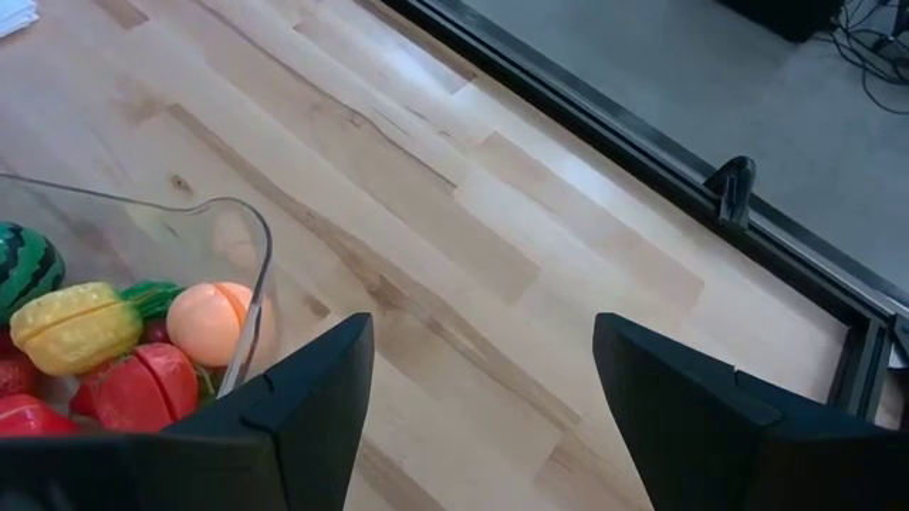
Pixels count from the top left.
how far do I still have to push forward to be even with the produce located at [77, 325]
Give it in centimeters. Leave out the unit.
12.0
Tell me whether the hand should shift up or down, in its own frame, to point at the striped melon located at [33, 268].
down
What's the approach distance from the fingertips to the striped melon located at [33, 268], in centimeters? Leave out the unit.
14.0
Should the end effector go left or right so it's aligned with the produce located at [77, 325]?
left
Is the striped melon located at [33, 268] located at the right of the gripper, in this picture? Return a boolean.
False
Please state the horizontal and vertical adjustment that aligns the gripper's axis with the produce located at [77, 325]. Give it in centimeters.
left by 21.1, then down by 6.6
